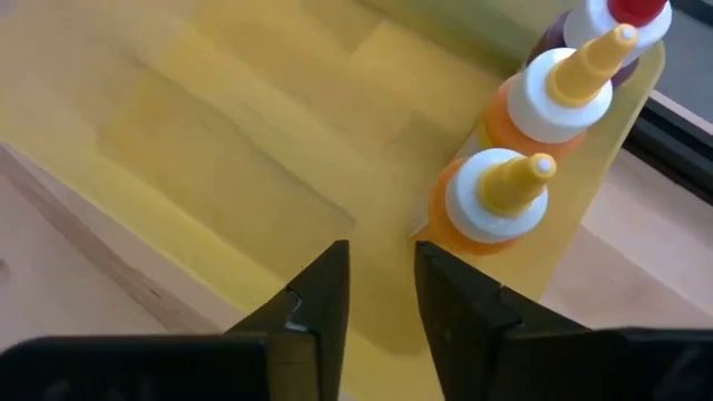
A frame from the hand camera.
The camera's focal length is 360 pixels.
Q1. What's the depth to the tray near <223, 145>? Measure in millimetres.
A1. 216 mm

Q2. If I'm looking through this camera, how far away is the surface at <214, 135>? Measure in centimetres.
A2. 21.8 cm

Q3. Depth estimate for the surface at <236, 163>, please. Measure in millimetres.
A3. 213 mm

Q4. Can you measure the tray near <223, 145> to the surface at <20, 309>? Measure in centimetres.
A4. 14.5 cm

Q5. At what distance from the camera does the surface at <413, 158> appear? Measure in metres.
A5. 0.208 m

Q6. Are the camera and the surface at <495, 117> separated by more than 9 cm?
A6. yes

